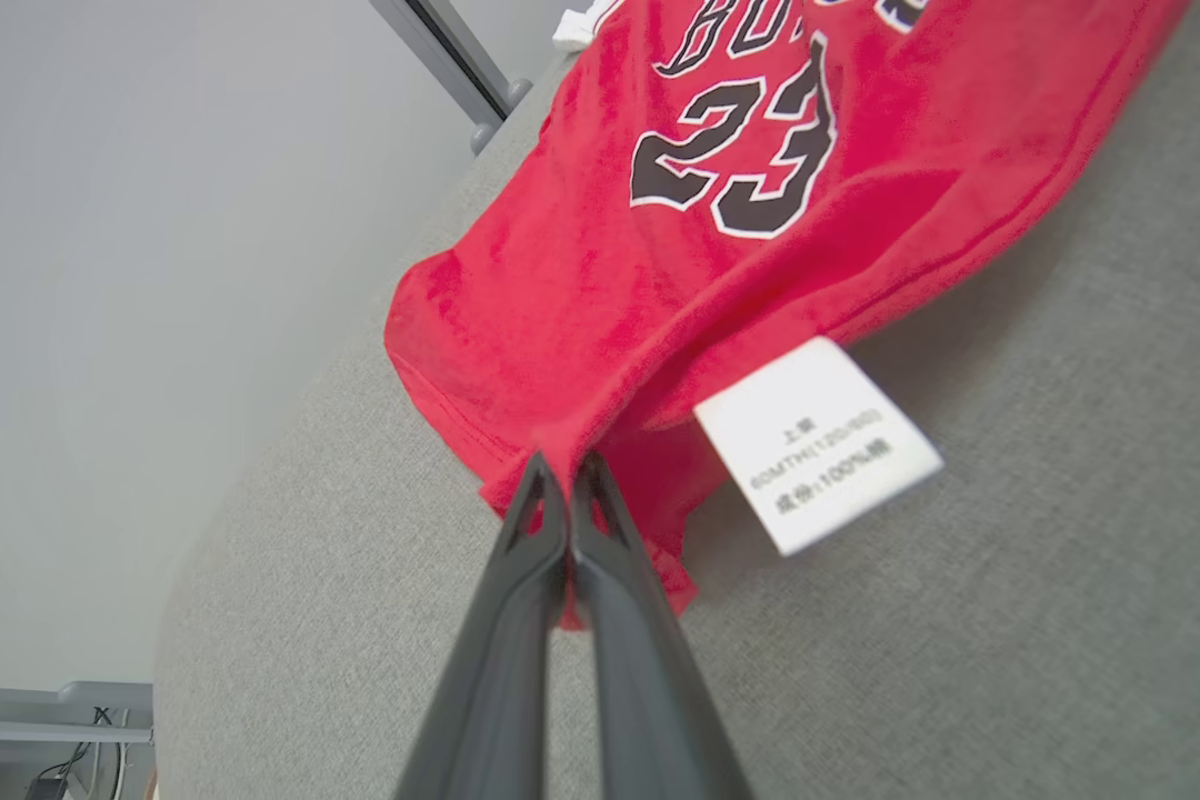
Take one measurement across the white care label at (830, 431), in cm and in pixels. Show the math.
Actual size: about 2.8 cm
Endpoints: (738, 486), (888, 397)
Size in pixels = sqrt((888 - 738)^2 + (486 - 397)^2) = 174 px
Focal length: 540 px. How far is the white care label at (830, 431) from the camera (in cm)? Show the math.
Depth = focal length * actual size / size in pixels = 540 * 2.8 / 174 = 8.7 cm
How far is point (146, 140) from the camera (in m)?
0.49
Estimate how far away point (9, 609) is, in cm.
61.1
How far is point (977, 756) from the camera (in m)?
0.13
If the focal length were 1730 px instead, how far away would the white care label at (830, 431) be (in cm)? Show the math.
Depth = focal length * actual size / size in pixels = 1730 * 2.8 / 174 = 27.8 cm
